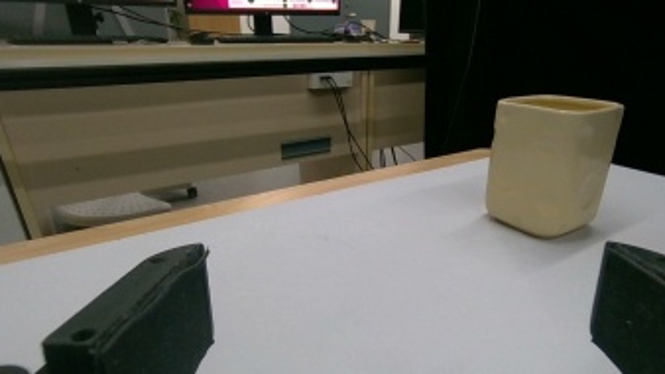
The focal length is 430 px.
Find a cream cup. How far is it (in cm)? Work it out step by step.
Location: (551, 164)
Opposite edges: (491, 158), (606, 173)
Size in pixels = sqrt((606 - 491)**2 + (173 - 158)**2) = 116 px
True size ~ 9.5 cm
Distance from the camera = focal length * true size / size in pixels = 430 * 9.5 / 116 = 35.2 cm
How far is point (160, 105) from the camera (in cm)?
128.5
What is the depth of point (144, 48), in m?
1.183
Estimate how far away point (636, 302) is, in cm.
8.2
